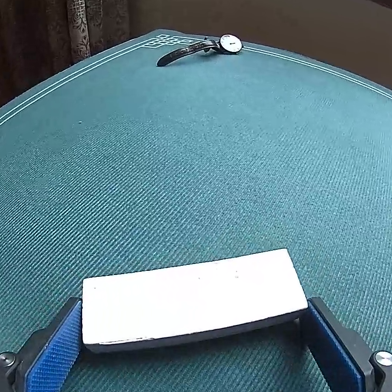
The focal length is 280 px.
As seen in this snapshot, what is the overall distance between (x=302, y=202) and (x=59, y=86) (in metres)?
0.292

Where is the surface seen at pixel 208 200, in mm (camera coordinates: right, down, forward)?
(7, 3, 161)

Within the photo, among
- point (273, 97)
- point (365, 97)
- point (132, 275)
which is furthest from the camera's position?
point (365, 97)

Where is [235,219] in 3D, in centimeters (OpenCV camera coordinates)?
(2.1, 1.2, 15.2)

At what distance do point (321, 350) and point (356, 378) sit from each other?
0.027 m

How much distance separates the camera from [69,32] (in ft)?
1.941

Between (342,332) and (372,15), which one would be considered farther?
(372,15)

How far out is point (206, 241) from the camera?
0.467 feet

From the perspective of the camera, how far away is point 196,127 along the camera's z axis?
0.213 m

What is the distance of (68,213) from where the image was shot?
0.509ft

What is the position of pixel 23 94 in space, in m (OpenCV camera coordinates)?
(-0.210, -0.129, 0.286)

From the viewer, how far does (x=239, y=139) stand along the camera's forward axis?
0.202m

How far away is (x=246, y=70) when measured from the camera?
0.299 meters

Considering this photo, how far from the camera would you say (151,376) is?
0.096 m

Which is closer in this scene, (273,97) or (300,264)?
(300,264)

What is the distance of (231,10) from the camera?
0.513m

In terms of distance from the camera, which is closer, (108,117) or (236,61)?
(108,117)

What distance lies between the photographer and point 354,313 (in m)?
0.112

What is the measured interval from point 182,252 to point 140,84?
20.4 centimetres

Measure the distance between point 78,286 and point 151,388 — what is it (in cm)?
6.0

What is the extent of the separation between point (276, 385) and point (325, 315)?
36mm

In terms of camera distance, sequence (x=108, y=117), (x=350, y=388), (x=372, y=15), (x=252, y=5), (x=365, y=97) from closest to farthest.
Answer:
(x=350, y=388) → (x=108, y=117) → (x=365, y=97) → (x=372, y=15) → (x=252, y=5)

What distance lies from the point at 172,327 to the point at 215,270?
0.097 ft
